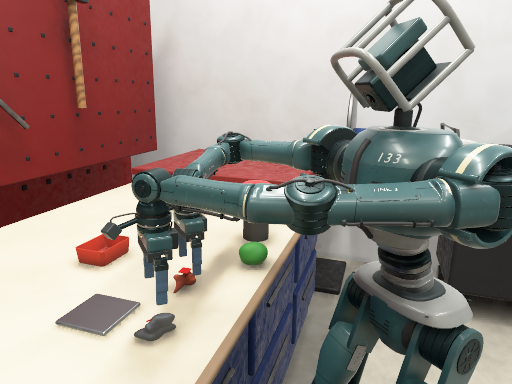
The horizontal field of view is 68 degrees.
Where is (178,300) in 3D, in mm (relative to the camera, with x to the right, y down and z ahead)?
(-189, 264, 925)

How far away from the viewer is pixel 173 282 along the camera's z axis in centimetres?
101.2

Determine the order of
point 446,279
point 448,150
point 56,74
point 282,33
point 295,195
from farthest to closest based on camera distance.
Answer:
point 282,33
point 446,279
point 56,74
point 448,150
point 295,195

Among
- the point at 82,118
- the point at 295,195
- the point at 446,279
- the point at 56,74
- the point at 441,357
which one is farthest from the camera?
the point at 446,279

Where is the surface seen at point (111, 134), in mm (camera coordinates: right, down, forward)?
(-937, -373, 2465)

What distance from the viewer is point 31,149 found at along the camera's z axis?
1909mm

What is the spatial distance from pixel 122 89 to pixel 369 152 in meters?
2.163

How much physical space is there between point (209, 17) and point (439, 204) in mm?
3069

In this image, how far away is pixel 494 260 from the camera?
2285mm

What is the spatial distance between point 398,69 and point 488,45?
2.489 meters

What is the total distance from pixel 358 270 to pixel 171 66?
114.96 inches

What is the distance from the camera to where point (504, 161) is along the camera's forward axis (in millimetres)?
674

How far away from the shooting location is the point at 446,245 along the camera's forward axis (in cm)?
257.5

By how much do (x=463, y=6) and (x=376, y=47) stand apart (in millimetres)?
2400

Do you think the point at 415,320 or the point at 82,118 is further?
the point at 82,118

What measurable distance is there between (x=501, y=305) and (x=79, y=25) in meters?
3.224

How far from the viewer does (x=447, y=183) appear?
2.061 feet

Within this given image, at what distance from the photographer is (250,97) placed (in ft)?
10.665

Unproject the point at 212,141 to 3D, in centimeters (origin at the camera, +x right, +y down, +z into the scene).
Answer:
(-39.6, -46.0, 345.8)

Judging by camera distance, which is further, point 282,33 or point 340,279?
point 282,33

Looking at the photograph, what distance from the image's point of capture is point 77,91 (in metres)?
2.089

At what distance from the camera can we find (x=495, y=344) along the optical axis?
2207mm
